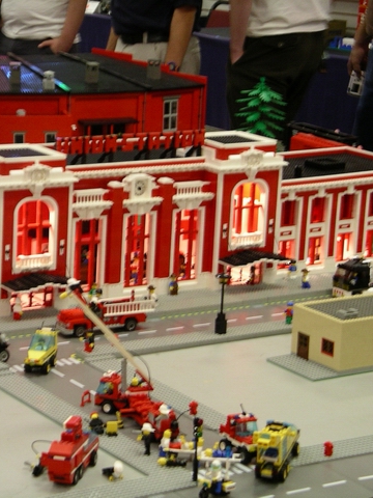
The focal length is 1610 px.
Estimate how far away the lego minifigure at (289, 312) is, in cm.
304.6
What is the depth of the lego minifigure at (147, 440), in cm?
233.6
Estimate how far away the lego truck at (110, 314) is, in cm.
293.8
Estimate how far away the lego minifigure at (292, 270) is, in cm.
334.7
